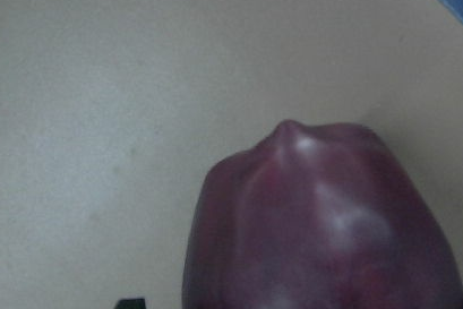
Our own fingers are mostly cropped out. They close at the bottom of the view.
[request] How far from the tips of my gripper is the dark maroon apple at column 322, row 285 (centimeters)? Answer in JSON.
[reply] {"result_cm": 3.7}
